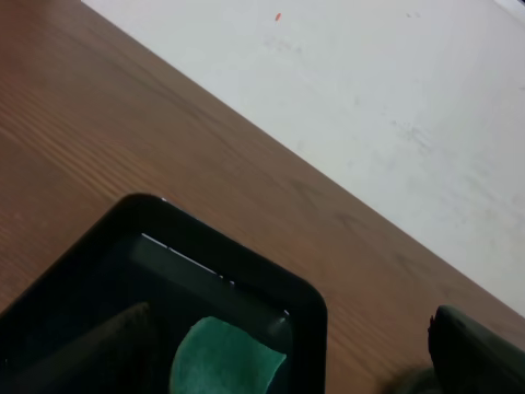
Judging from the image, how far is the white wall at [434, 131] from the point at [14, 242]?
536 mm
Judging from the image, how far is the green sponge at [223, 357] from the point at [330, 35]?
466 mm
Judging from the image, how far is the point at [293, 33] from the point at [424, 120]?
241 mm
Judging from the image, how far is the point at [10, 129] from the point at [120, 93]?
163 mm
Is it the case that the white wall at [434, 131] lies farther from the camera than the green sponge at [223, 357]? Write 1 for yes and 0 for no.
1
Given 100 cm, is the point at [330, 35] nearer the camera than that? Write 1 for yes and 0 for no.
1
